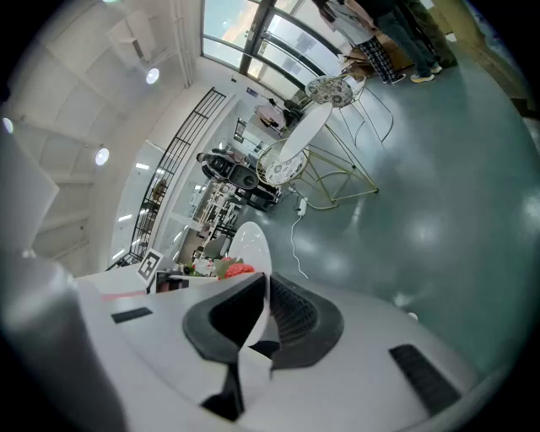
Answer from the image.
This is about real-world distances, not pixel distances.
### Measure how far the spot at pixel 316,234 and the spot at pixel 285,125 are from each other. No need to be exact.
4.4 meters

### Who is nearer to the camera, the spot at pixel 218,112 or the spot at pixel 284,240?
the spot at pixel 284,240

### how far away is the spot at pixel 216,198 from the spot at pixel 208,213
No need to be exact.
0.7 meters

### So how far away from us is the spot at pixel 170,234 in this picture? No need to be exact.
4.4 meters

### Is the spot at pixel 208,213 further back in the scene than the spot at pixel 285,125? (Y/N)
Y

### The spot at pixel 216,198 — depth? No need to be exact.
4.7 meters

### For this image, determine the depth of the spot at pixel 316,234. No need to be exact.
1.1 meters

